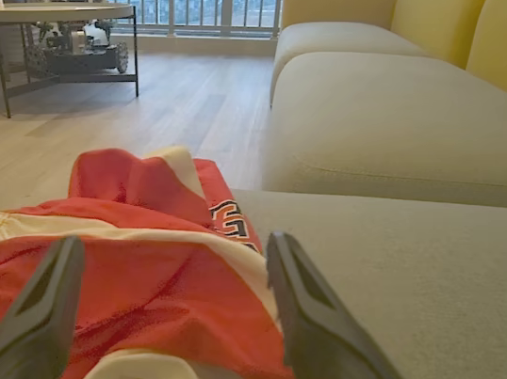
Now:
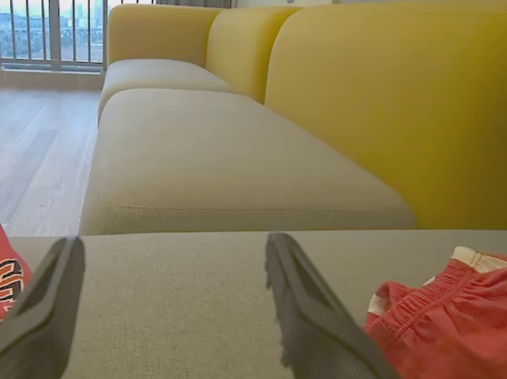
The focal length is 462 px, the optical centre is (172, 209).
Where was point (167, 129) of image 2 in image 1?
[358, 93]
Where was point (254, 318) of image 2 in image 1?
[492, 291]
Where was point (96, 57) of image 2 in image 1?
[267, 22]
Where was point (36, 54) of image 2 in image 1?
[207, 20]
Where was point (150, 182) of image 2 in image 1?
[345, 146]
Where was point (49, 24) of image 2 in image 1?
out of view
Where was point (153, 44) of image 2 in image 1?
[332, 6]
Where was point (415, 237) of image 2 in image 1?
out of view
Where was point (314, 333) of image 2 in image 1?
on the gripper
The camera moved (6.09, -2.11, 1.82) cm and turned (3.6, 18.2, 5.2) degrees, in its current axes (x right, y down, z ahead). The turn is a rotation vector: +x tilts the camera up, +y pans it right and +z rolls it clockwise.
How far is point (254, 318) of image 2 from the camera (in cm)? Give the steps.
In image 1: (492, 291)
Lens distortion: too large to triangulate
Depth by eye ≈ 37.9 cm
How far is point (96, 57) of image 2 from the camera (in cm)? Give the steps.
In image 1: (267, 22)
Lens distortion: small
Without the rotation = (267, 22) rotated by (-3.6, -18.2, -5.2) degrees = (103, 56)
Shift in x = 103 − 96 = 7 px, too small to triangulate
Depth by eye ≈ 398.5 cm
